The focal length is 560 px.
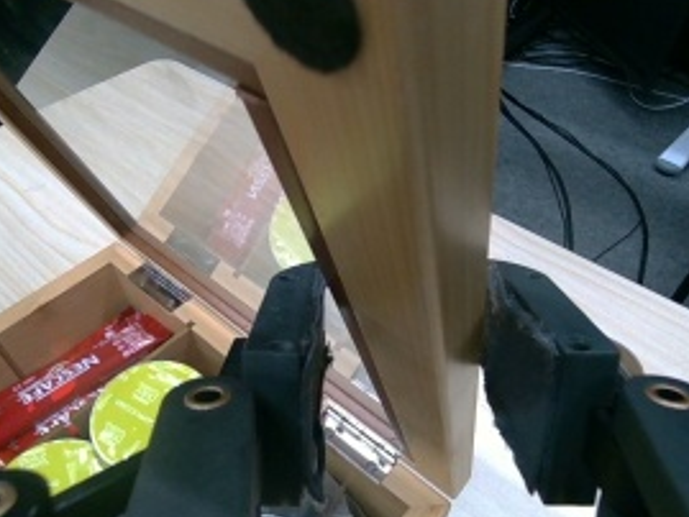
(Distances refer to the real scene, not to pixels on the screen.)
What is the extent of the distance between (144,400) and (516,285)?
20.5cm

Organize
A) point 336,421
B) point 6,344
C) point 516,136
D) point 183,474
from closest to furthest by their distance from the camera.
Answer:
1. point 183,474
2. point 336,421
3. point 6,344
4. point 516,136

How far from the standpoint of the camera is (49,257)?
414 mm

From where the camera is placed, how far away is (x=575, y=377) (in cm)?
7.2

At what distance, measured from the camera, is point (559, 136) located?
1635 millimetres

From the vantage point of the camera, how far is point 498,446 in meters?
0.315

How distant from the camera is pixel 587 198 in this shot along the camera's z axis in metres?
1.447

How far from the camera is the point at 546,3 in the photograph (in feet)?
6.391

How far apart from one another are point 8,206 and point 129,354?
24.6 cm

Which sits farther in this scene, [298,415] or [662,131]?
[662,131]

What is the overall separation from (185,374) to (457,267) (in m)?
0.211

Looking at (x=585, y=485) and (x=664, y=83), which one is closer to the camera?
(x=585, y=485)

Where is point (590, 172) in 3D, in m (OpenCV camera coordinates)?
(0.679, -0.237, 1.525)

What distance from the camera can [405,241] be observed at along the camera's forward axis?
66 mm

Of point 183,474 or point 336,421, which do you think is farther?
point 336,421

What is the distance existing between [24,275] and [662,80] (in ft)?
6.670

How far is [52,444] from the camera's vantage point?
0.773 feet

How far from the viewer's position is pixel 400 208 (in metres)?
0.061

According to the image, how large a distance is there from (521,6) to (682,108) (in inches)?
24.55

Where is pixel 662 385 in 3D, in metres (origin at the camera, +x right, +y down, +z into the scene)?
(0.040, 0.016, 0.069)

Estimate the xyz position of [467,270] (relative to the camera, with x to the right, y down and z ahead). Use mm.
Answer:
(18, 2, 79)

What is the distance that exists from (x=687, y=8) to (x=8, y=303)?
1.638m

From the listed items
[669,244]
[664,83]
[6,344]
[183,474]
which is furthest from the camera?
[664,83]
